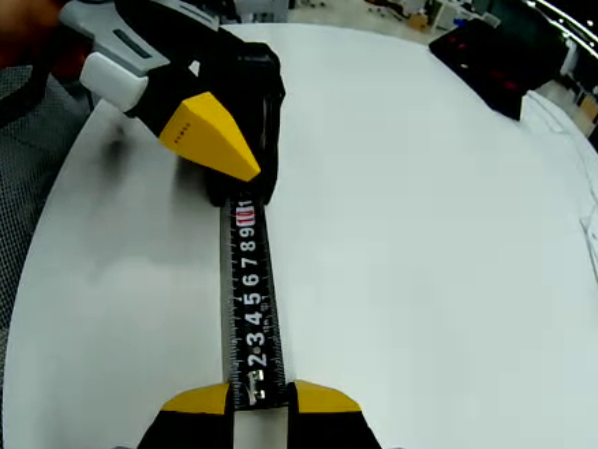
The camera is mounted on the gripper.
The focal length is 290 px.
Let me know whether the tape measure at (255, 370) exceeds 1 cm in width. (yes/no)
yes
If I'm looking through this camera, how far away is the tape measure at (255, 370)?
4.3 in
